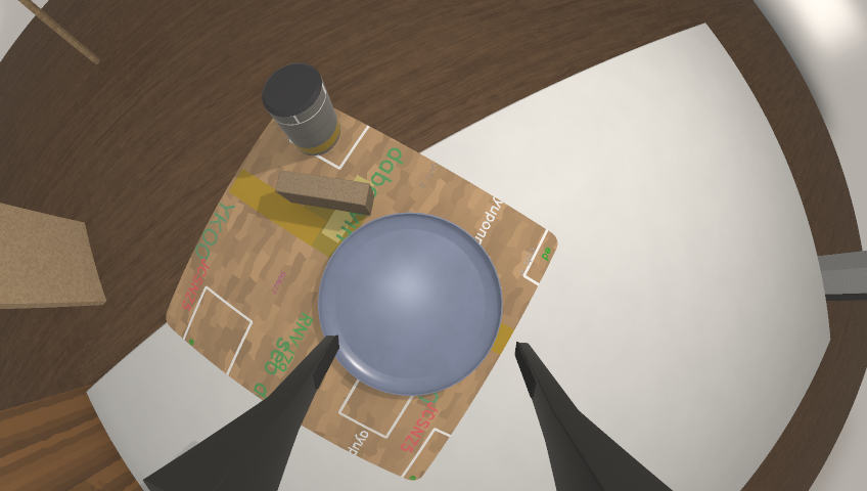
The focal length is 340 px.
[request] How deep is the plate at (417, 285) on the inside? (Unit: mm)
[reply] 14
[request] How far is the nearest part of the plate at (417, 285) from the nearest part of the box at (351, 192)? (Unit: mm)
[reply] 10
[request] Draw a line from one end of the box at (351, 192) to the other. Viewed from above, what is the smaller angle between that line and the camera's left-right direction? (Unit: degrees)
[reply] 9
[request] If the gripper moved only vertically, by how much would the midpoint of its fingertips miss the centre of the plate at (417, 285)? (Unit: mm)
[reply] 6
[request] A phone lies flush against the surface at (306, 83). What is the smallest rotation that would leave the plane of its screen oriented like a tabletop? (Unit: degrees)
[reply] 0
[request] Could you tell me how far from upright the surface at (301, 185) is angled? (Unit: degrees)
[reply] 90
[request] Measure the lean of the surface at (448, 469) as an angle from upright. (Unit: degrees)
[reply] 90
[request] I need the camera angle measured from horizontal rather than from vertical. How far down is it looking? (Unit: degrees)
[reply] 83
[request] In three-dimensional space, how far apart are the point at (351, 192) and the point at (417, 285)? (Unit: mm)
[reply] 136
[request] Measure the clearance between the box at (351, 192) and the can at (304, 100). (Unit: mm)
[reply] 40
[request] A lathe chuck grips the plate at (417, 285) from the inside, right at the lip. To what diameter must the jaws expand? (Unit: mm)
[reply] 216
